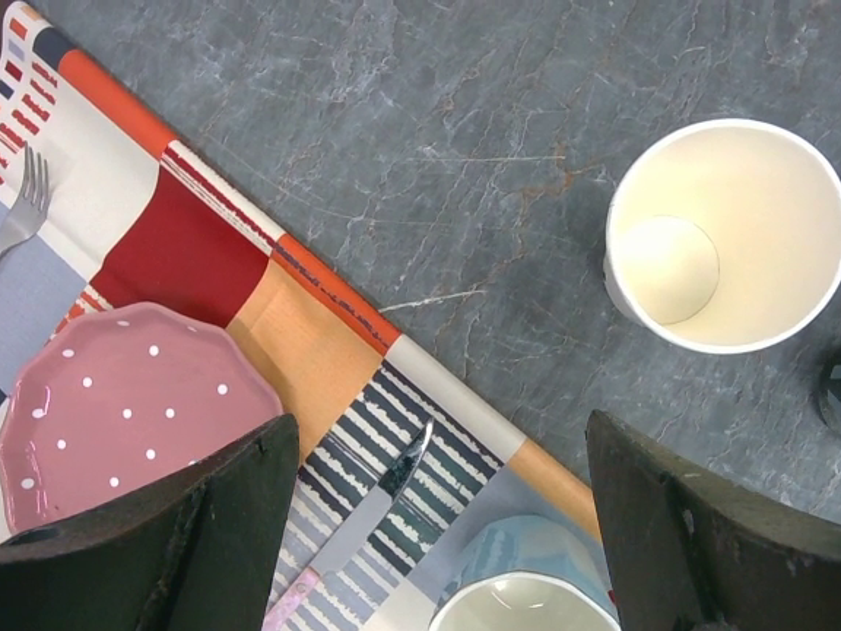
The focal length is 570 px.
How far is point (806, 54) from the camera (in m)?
0.311
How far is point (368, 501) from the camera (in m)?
0.345
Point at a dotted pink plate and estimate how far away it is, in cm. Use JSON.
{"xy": [139, 390], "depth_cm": 35.7}
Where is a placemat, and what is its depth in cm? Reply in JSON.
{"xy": [145, 222], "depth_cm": 36.2}
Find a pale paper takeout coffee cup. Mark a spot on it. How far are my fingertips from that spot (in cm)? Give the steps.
Where the fingertips would meet: at (441, 424), depth: about 14.9 cm
Pale paper takeout coffee cup: at (729, 232), depth: about 29.0 cm
Forward = object depth - fingertip depth = 29.0 - 14.9 = 14.1 cm
Right of the fingertips: about 14.5 cm
Down from the fingertips: about -8.0 cm
Distance = sqrt(forward^2 + right^2 + down^2) = sqrt(14.1^2 + 14.5^2 + (-8.0)^2) = 21.7 cm
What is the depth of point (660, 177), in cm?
24.9
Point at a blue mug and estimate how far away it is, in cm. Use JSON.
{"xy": [524, 628], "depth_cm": 31.0}
